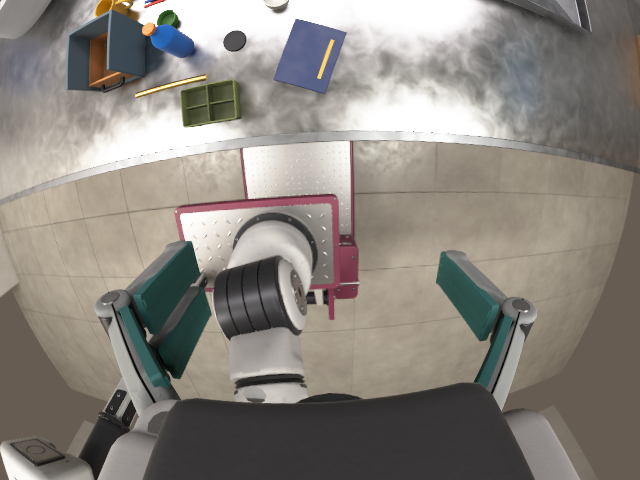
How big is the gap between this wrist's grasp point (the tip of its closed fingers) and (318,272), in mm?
464

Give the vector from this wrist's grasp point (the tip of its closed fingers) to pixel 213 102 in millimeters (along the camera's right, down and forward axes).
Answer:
(-233, -318, 389)

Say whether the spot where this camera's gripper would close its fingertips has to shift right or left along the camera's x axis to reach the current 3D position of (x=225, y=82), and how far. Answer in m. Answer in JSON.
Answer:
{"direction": "left", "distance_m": 0.205}

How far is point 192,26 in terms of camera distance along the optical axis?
0.470 m

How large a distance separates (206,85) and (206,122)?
0.085 metres

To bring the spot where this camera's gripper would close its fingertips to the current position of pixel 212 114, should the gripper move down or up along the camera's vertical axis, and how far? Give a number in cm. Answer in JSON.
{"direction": "up", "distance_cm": 29.8}

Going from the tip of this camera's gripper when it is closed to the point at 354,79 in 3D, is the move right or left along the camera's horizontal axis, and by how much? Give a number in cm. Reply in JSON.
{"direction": "right", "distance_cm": 7.7}

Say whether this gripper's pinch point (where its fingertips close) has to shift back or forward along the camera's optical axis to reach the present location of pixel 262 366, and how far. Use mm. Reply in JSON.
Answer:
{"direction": "forward", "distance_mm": 153}

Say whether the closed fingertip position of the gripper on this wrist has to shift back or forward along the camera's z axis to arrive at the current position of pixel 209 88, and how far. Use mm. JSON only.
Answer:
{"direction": "forward", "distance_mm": 381}

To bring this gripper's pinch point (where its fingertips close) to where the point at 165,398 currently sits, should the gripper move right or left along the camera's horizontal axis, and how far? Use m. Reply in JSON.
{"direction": "left", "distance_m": 0.035}

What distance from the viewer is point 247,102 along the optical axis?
556mm

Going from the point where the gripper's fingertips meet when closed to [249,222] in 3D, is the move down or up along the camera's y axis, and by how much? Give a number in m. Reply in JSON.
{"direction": "up", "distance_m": 0.050}

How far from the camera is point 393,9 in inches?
18.46

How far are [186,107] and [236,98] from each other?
128 millimetres

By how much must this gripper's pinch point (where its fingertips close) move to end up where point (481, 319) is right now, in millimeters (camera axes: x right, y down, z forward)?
(62, 14, -41)

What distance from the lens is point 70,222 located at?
1.561m

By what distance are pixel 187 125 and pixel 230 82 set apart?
139 millimetres

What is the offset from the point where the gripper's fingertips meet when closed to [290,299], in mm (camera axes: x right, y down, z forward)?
(-37, 57, 205)

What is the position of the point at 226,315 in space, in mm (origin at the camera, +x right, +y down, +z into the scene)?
(-119, 96, 329)

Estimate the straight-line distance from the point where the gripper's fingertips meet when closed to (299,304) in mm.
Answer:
235
